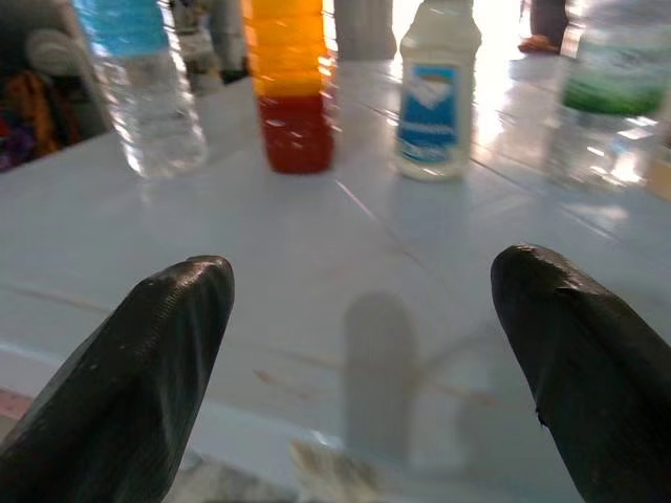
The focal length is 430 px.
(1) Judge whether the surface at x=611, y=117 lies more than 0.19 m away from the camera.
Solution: yes
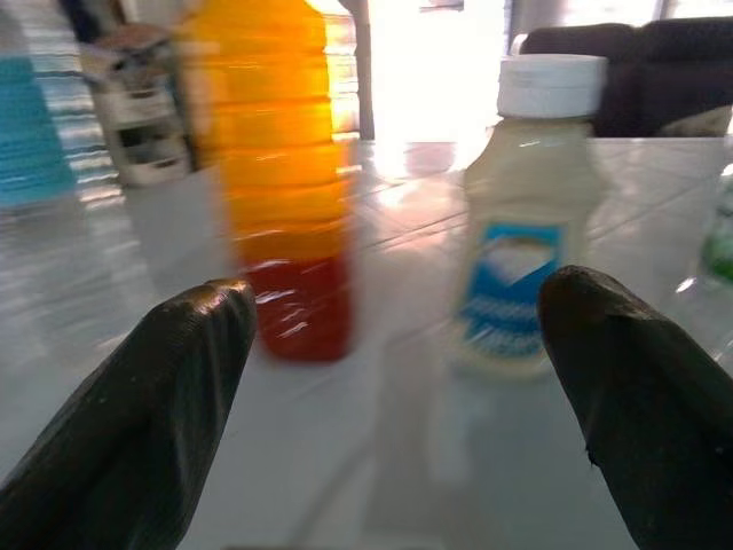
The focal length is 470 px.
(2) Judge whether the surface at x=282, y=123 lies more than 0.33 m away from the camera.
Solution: no
